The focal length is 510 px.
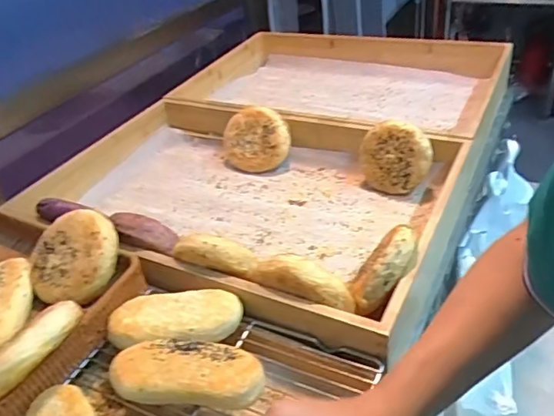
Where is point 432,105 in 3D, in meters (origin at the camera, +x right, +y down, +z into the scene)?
(0.338, -0.222, 1.104)

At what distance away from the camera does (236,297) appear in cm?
55.7

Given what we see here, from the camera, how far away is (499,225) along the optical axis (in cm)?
94.8

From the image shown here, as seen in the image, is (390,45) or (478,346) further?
(390,45)

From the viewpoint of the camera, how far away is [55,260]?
1.990 feet

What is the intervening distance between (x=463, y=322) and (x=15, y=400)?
417 mm

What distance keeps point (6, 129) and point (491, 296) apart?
3.691ft

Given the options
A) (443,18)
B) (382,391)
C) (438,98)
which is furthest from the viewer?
(443,18)

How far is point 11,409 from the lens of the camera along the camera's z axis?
0.482m

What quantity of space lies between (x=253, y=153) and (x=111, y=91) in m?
0.482

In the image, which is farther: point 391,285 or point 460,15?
point 460,15

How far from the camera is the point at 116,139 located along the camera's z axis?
96.4 cm

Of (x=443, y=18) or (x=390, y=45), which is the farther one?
(x=443, y=18)

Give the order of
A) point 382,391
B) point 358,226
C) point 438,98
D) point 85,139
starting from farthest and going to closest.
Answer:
point 85,139
point 438,98
point 358,226
point 382,391

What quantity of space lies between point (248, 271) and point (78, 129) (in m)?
0.872

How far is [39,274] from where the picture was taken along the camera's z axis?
2.004 ft

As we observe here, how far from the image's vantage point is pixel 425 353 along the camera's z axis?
379 mm

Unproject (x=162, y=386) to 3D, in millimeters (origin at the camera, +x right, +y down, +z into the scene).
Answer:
(-107, 166, 473)

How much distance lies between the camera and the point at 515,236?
1.323ft

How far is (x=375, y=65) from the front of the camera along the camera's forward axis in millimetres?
1078

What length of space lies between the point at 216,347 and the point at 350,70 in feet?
2.704

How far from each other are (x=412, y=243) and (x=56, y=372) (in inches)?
15.69

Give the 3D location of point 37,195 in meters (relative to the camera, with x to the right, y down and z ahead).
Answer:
(-0.391, -0.021, 0.826)
